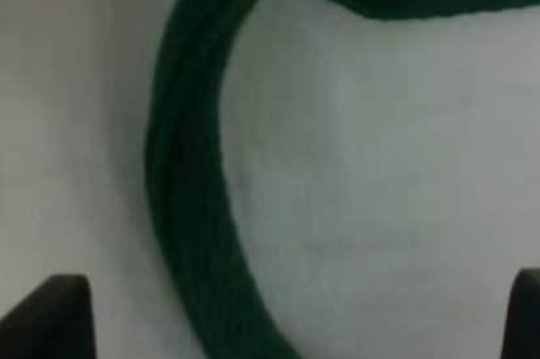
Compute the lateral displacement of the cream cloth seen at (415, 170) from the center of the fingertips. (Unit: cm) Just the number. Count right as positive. +2.6
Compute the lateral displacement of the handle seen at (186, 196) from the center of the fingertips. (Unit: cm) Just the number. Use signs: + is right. -2.2
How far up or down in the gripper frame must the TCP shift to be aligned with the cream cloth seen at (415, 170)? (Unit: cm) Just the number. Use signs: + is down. -0.3
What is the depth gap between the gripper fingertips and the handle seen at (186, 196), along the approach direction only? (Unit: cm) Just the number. 4.4
